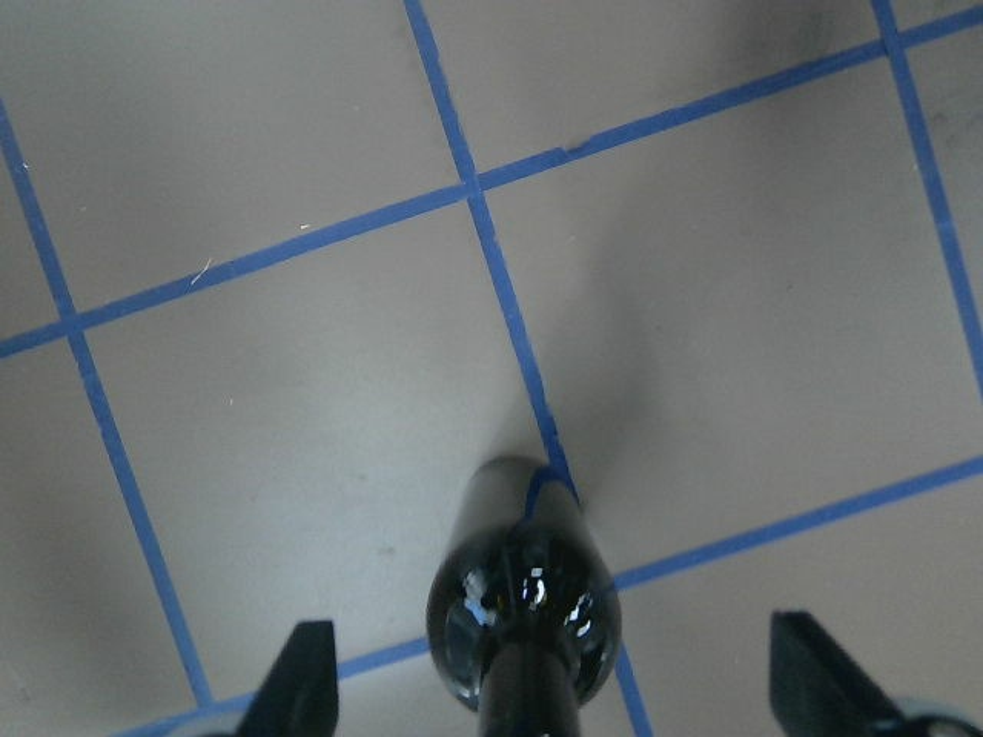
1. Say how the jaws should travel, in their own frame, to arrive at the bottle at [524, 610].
0.1 inches to the left / 1.2 inches down / 3.1 inches forward.
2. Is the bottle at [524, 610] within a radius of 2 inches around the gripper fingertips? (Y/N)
N.
